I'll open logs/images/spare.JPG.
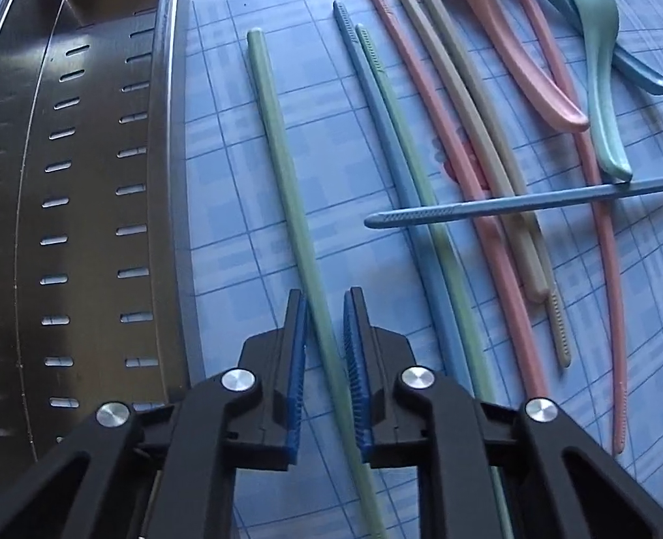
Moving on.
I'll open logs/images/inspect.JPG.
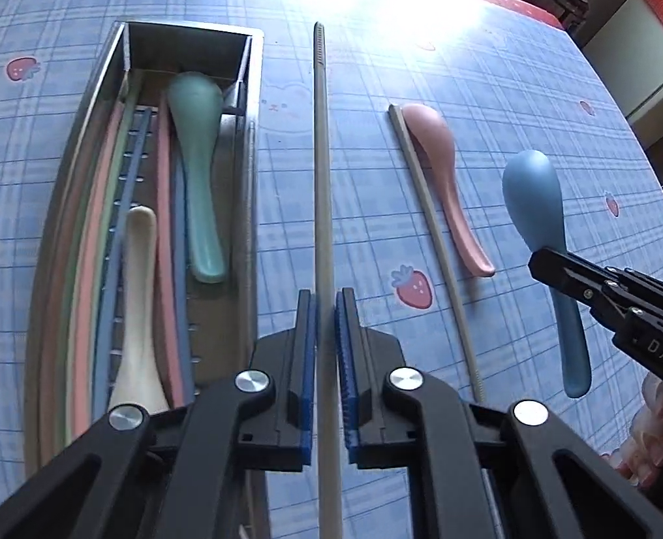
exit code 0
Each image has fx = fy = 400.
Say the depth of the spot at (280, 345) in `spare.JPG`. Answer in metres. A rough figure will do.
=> about 0.10 m
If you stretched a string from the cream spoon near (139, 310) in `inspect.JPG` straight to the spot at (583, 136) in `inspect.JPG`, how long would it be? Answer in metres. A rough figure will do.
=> about 0.48 m
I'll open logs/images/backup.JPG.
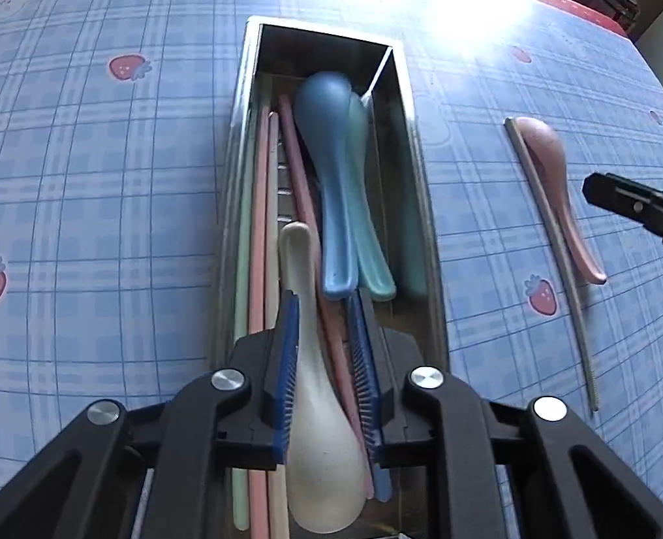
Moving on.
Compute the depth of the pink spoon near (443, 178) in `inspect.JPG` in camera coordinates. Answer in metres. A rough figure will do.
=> about 0.27 m
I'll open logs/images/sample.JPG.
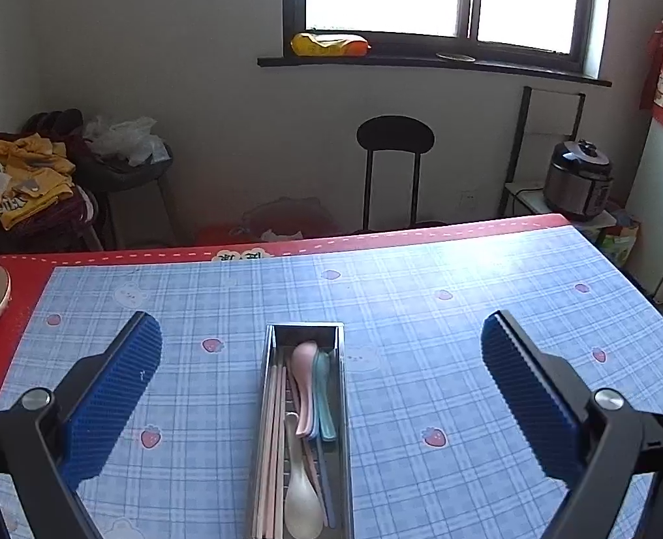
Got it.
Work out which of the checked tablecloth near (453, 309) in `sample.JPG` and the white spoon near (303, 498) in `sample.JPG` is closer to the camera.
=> the white spoon
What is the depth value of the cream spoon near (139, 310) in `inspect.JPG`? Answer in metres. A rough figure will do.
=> about 0.18 m
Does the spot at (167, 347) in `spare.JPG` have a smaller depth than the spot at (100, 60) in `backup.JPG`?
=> yes
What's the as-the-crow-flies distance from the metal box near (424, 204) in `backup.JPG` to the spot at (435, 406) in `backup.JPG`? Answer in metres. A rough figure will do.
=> about 0.13 m
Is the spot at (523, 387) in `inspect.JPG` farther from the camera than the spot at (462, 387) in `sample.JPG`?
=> no
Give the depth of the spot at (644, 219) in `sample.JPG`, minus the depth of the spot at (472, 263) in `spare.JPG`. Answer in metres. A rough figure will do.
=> 1.43 m
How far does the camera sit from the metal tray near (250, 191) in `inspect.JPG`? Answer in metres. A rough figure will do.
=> about 0.18 m
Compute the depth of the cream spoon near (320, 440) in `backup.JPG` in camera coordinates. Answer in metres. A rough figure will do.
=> about 0.16 m
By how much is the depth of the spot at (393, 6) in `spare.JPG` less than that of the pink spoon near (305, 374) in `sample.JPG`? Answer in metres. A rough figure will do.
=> 0.31 m
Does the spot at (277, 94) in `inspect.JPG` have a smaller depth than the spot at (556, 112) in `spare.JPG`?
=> no
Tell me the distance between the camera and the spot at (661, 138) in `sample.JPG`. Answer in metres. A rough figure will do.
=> about 1.35 m
